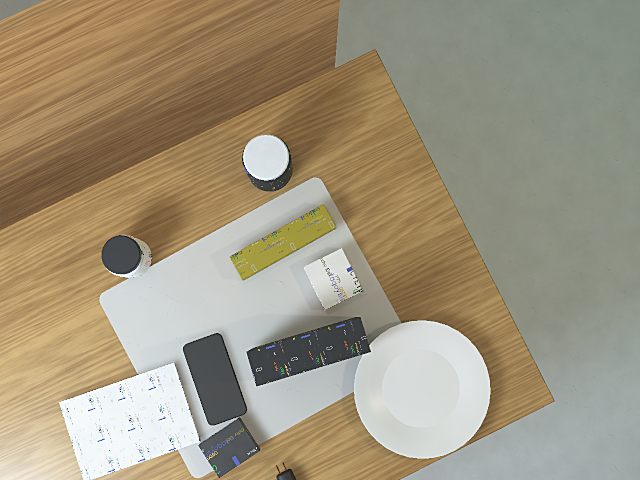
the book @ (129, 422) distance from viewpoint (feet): 5.0
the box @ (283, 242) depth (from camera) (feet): 5.0
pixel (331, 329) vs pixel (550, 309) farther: pixel (550, 309)
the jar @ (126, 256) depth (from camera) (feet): 4.8
